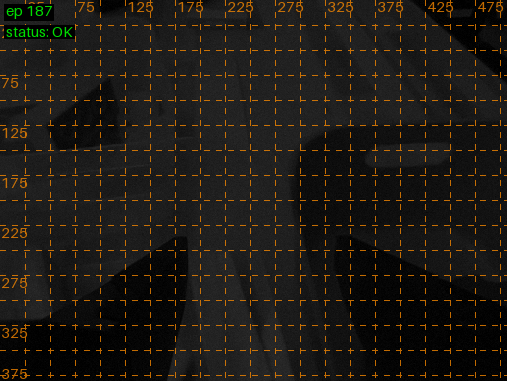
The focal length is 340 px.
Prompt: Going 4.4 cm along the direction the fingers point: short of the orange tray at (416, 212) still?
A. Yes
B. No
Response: A

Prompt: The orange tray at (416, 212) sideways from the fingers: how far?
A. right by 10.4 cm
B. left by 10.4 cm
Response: A

